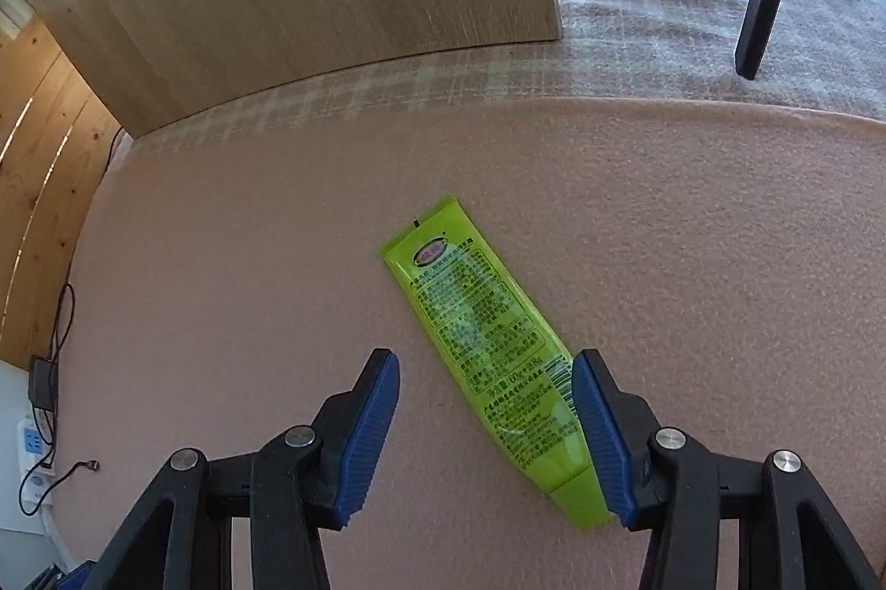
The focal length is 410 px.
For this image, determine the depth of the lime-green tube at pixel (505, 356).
It's 0.150 meters away.

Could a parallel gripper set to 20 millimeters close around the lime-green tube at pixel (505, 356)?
no

